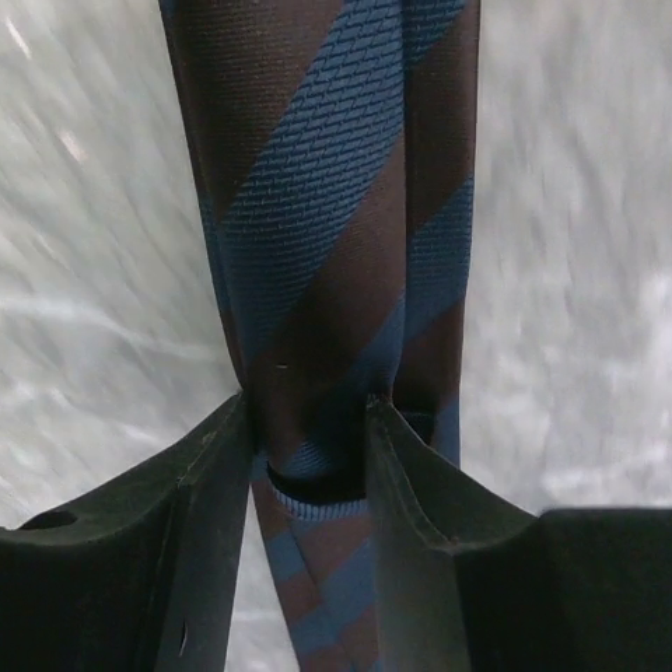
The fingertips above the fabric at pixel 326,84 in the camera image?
No
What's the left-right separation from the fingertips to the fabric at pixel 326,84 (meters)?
Right 0.006 meters
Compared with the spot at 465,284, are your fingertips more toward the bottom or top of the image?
Bottom
